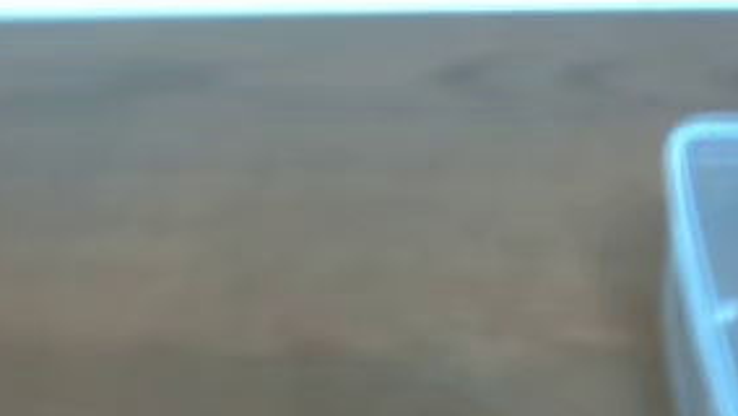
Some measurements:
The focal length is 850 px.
How far is point (450, 217) from me, looking through this camera, in inches? Just the number.
=> 18.9
Compared with point (352, 157), is point (578, 284) farther from the camera? True or false?
=> false
For this image, determine the depth of point (146, 245). (in inches) Just the number.
=> 19.1
Say the depth of point (598, 243). (in inches) Just the number.
=> 17.7
How far is point (489, 349) from where the picture was taken, in inches? Just the number.
=> 15.8
From this vantage point, how far off is point (541, 240), in inches? Just the number.
=> 18.0
